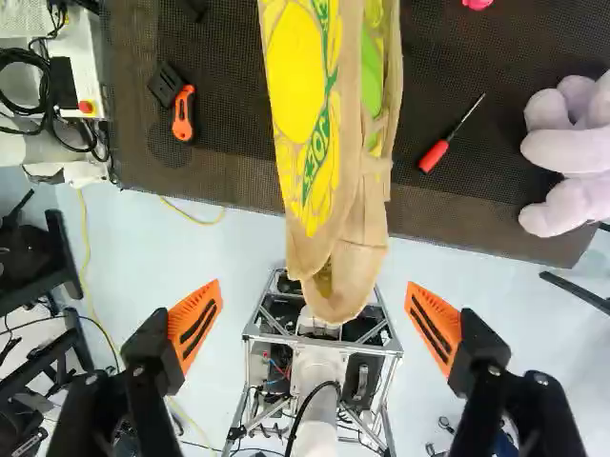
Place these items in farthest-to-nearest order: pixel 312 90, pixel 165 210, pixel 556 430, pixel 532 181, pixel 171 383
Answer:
pixel 165 210 > pixel 532 181 > pixel 312 90 > pixel 171 383 > pixel 556 430

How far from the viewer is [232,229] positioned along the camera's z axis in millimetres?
1283

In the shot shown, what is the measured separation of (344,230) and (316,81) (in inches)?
7.42

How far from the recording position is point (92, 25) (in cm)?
52.7

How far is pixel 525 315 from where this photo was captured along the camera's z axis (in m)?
1.356

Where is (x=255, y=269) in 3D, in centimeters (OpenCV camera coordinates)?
(-35.0, 19.5, 136.2)

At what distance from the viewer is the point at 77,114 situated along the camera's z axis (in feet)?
1.931

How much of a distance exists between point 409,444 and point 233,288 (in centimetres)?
191.9

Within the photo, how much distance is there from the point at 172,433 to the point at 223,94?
1.738ft

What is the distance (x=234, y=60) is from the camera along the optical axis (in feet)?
1.400

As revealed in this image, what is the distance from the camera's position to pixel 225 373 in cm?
164.7

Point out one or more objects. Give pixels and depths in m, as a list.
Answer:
- bag (320, 123): 0.291 m

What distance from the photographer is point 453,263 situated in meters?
1.262

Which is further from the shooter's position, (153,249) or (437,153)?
(153,249)

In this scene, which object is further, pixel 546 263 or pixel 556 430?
pixel 546 263

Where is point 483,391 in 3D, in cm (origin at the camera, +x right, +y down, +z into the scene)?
(7.2, 6.5, 9.4)

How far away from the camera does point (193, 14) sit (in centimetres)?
39.6

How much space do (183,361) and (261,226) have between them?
3.832 ft
